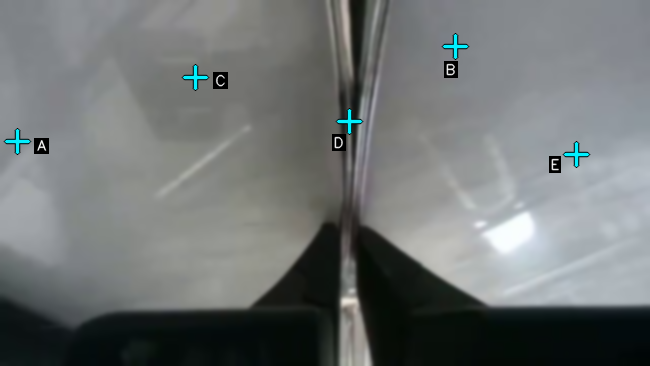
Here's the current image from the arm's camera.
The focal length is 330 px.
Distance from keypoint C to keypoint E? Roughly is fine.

104 millimetres

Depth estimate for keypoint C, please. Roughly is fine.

75 millimetres

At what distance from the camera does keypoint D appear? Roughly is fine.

85 millimetres

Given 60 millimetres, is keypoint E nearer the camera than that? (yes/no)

no

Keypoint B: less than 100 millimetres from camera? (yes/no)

yes

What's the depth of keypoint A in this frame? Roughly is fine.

81 millimetres

